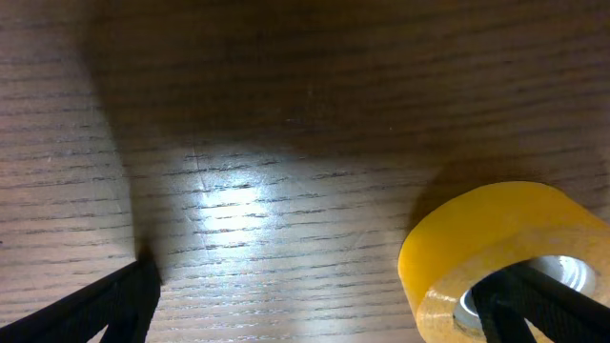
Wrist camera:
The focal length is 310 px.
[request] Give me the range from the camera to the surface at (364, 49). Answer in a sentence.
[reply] The distance between the lens and the surface at (364, 49) is 68 mm.
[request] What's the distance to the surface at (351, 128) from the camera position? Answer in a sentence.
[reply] The estimated depth of the surface at (351, 128) from the camera is 76 mm.
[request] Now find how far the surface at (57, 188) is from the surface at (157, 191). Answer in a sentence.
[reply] The direct distance between the surface at (157, 191) and the surface at (57, 188) works out to 26 mm.
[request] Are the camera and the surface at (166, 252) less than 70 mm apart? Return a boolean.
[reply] False
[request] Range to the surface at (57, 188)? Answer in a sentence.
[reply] From the viewpoint of this photo, the surface at (57, 188) is 82 mm away.
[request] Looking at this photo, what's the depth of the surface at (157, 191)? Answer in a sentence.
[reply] The distance between the lens and the surface at (157, 191) is 83 mm.
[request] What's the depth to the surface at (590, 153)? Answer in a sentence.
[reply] The estimated depth of the surface at (590, 153) from the camera is 82 mm.
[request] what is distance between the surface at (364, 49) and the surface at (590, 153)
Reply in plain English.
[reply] Straight-line distance, the surface at (364, 49) to the surface at (590, 153): 69 mm.
